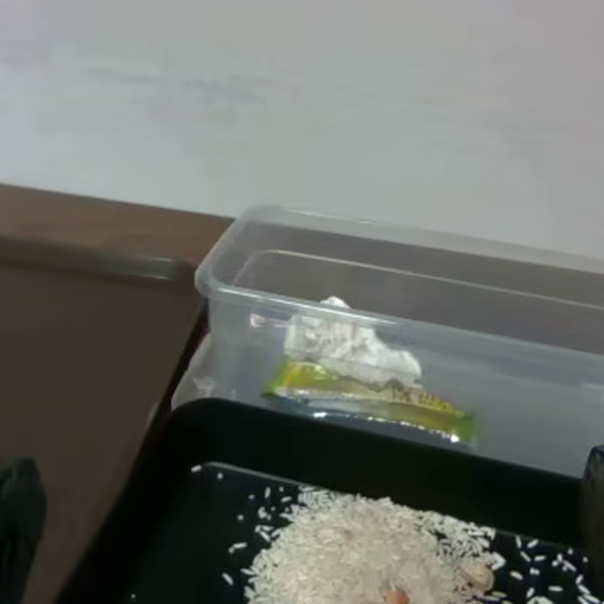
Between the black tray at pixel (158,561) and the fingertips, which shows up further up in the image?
The fingertips.
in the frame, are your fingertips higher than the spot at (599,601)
Yes.
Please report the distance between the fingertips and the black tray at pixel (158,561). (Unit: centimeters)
19.8 cm.
